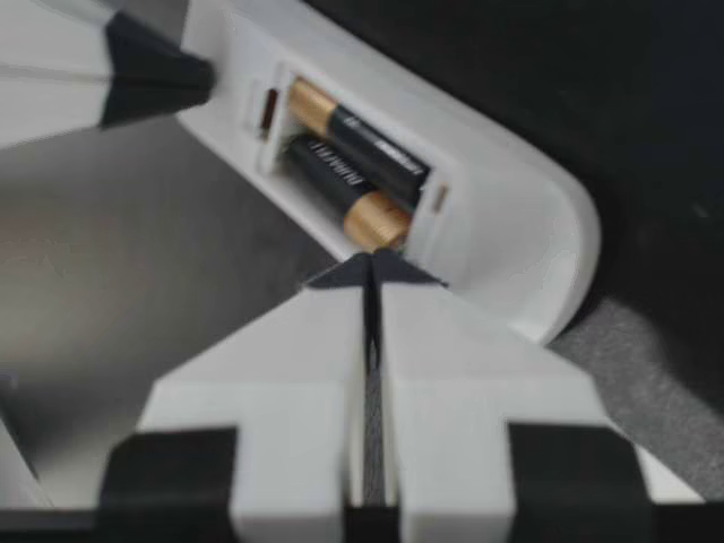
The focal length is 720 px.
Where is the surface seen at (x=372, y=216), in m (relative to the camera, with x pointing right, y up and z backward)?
(0.003, 0.015, -0.164)

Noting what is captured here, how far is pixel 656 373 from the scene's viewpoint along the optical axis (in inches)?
5.73

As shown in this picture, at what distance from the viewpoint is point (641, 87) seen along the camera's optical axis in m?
0.136

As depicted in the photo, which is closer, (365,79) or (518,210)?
(518,210)

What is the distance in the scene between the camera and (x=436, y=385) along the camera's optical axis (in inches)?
2.67

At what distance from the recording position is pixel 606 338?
0.499 ft

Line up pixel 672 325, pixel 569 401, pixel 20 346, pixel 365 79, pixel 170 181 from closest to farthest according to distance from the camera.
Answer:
pixel 569 401, pixel 672 325, pixel 365 79, pixel 170 181, pixel 20 346

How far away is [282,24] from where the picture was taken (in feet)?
0.598

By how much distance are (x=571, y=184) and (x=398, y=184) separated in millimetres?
38

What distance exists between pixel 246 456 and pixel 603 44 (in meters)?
0.116

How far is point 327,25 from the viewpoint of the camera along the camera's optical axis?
18.6cm

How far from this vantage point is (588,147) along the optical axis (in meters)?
0.147

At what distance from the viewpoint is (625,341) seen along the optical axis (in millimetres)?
149

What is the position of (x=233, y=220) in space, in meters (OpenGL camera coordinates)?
(-0.043, 0.021, -0.249)

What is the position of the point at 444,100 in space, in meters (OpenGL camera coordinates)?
(0.019, 0.041, -0.162)

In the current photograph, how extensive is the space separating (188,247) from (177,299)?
0.026 m

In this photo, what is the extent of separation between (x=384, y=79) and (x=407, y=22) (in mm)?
20

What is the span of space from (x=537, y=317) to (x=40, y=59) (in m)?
0.127

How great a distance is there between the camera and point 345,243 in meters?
0.177

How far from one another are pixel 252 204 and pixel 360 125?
83 mm

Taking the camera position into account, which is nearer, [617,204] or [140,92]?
[617,204]

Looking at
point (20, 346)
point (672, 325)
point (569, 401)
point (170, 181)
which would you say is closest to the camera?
point (569, 401)
